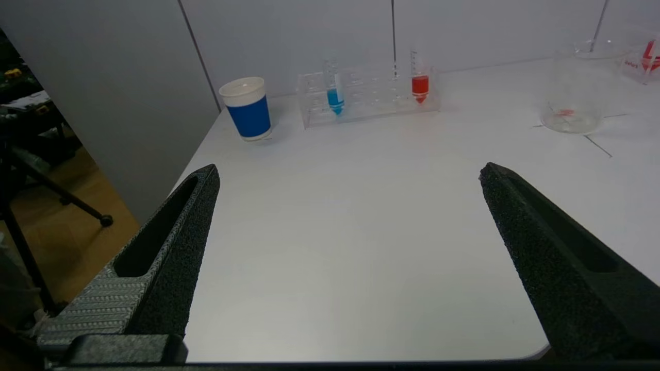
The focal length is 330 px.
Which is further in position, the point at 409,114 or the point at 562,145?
the point at 409,114

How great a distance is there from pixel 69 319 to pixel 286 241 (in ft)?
1.080

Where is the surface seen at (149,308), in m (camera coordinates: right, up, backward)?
(-0.038, -0.027, -0.070)

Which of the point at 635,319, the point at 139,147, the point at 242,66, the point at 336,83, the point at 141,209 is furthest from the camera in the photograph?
the point at 141,209

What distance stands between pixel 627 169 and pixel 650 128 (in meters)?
0.114

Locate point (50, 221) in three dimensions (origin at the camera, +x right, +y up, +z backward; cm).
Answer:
(-161.1, -22.7, -192.1)

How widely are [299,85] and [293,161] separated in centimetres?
17.2

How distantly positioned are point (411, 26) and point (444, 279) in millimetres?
535

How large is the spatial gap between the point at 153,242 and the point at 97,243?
78.81 inches

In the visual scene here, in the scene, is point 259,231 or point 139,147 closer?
point 259,231

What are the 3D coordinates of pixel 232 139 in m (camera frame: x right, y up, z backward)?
(-0.179, 0.082, -0.630)

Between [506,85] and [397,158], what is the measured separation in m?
0.311

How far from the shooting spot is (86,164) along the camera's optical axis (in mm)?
2368

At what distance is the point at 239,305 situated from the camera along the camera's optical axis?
1.088 feet

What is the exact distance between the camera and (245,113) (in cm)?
57.5

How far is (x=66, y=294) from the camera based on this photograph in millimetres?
1477

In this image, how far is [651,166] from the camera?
0.391 m

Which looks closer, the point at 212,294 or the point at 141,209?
the point at 212,294

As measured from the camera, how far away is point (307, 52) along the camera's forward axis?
2.295 feet

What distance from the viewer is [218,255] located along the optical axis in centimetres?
39.2

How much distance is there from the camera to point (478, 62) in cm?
70.7

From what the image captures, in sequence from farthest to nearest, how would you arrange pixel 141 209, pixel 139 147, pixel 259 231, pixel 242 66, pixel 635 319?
1. pixel 141 209
2. pixel 139 147
3. pixel 242 66
4. pixel 259 231
5. pixel 635 319

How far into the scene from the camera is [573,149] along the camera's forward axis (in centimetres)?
44.0
